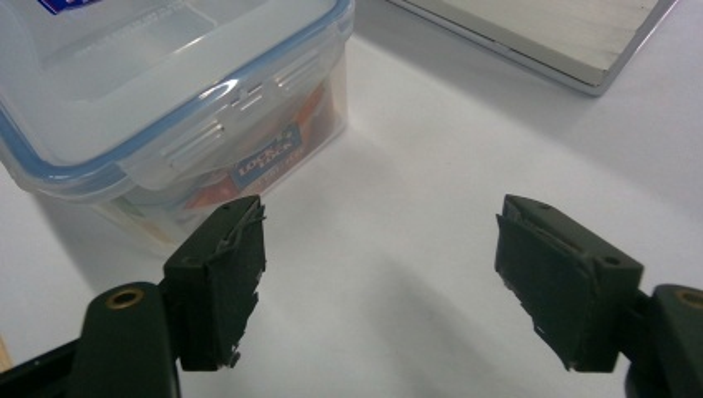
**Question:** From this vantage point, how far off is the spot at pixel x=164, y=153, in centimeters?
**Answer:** about 11.0 centimeters

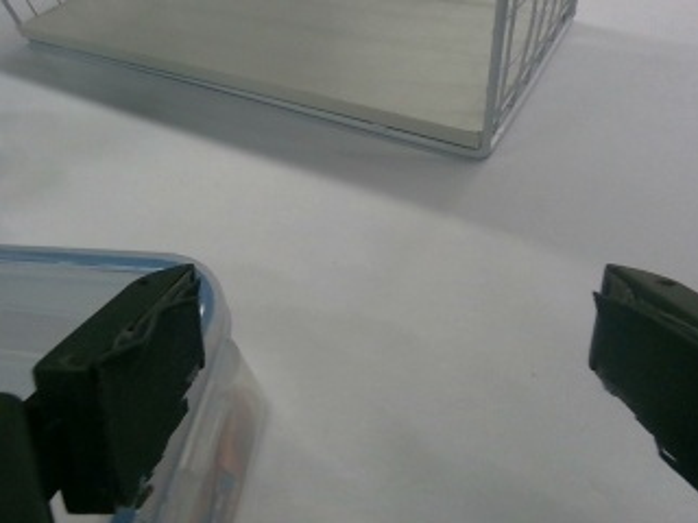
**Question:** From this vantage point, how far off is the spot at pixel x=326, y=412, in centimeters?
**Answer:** about 16.6 centimeters

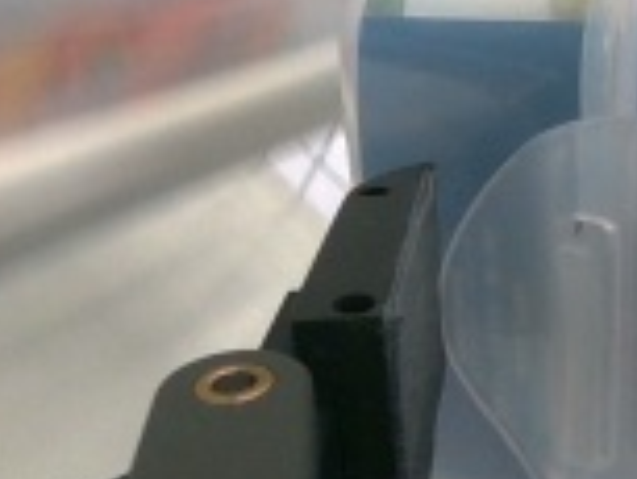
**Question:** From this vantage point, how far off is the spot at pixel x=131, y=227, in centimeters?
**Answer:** about 42.5 centimeters

